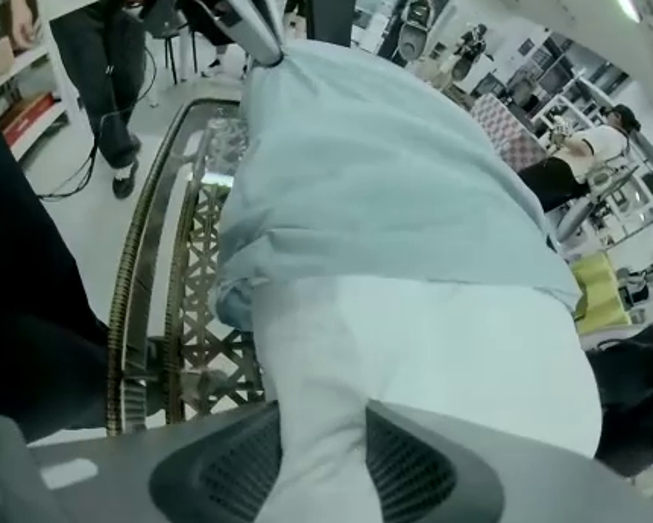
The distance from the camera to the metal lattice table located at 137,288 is 19.0cm.
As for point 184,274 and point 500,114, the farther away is point 500,114.
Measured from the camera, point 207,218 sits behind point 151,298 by 5.9cm.
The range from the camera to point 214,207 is 26.5cm.
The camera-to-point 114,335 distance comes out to 15.6cm.
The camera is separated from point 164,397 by 15.9cm.
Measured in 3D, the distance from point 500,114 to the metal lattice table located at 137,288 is 273.7cm.
